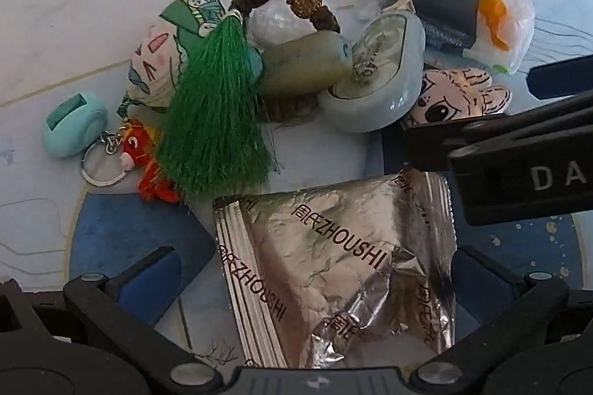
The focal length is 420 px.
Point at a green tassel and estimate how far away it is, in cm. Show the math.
Location: (213, 151)
Opposite edges: (191, 55), (222, 195)
Size in the image = √((222 − 191)² + (195 − 55)²) = 143 px
Physical size ≈ 6.1 cm
Depth = focal length × physical size ÷ size in the image = 420 × 6.1 ÷ 143 = 17.9 cm
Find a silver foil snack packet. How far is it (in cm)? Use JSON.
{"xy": [328, 270], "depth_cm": 13.2}
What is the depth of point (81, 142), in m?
0.185
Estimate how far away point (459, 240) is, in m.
0.180
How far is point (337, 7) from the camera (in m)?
0.266
